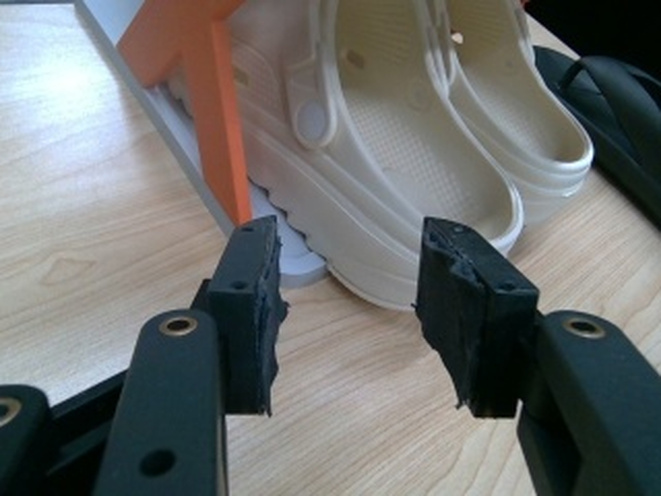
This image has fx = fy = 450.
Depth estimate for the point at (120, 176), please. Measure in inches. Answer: 9 in.
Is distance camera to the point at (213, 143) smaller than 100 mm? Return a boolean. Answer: False
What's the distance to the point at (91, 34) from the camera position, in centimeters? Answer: 27 cm from the camera.
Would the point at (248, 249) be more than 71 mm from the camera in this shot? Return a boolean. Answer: True
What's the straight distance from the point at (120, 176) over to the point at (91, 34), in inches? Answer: Around 5 in, point to point.
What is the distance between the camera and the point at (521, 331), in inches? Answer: Roughly 3 in.
